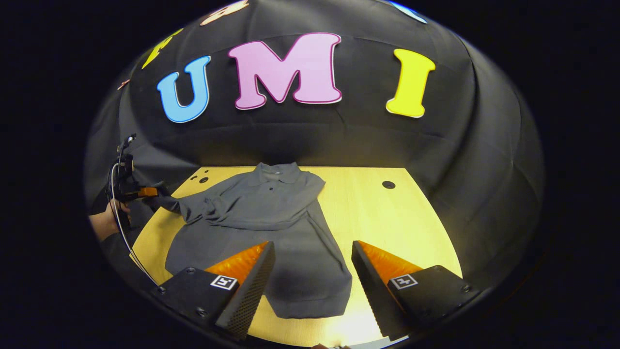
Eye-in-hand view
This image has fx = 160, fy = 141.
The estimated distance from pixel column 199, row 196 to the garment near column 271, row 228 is 37.9 centimetres.
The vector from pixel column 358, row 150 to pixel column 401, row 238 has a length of 42.9 centimetres.
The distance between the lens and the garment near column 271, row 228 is 40.5 centimetres.
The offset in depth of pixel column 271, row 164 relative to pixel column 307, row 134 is 14.9 centimetres.
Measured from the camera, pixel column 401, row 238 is 35.9 centimetres away.
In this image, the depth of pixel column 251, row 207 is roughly 48.8 centimetres.
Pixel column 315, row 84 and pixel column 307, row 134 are 22.3 centimetres apart.
